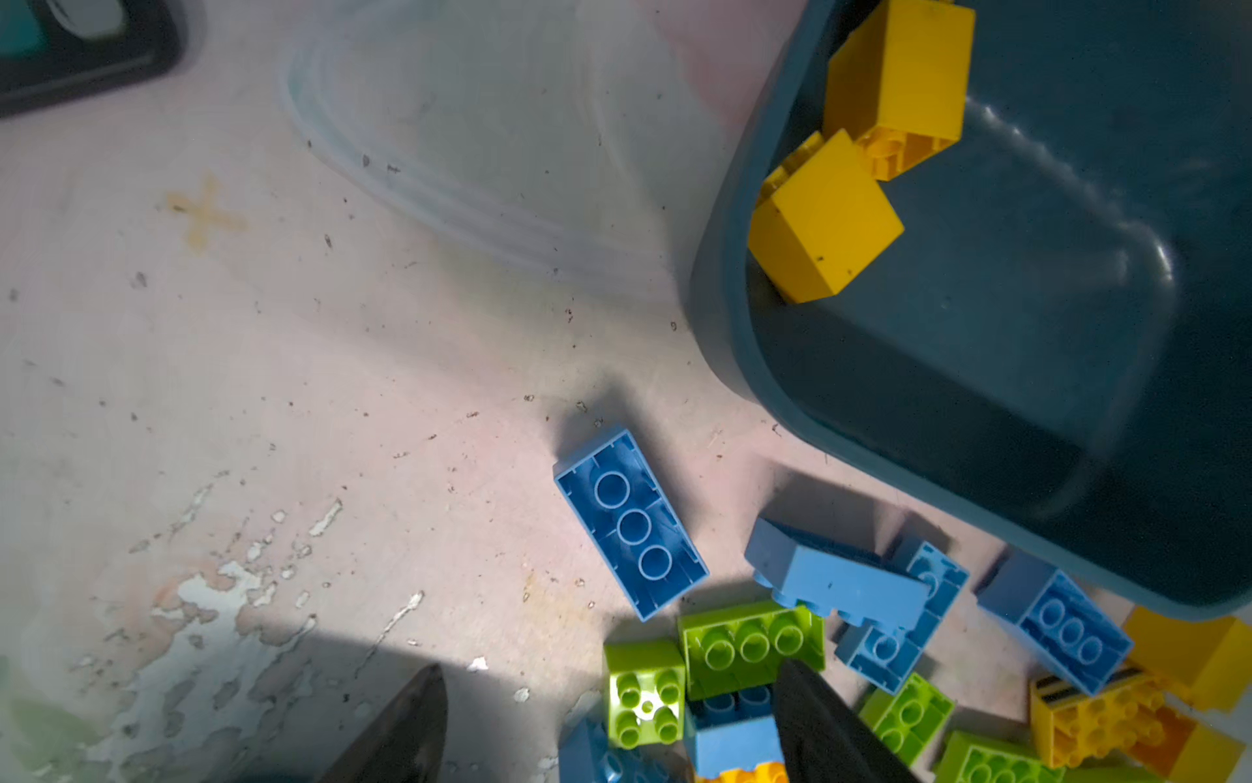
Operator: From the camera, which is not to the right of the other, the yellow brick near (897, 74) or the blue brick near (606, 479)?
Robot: the blue brick
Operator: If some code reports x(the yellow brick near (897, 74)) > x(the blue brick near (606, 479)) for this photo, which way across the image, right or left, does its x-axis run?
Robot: right
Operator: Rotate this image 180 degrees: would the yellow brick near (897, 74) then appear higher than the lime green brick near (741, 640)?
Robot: no
